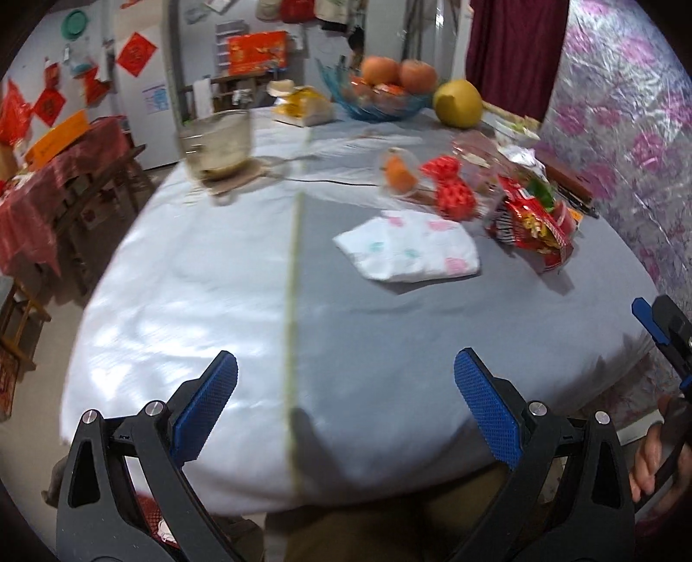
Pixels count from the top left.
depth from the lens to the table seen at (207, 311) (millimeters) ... 180
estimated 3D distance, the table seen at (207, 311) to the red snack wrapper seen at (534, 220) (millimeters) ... 275
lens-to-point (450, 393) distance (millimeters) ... 147
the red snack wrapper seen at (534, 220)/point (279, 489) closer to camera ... point (279, 489)
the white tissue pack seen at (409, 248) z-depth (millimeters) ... 212
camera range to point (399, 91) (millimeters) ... 449
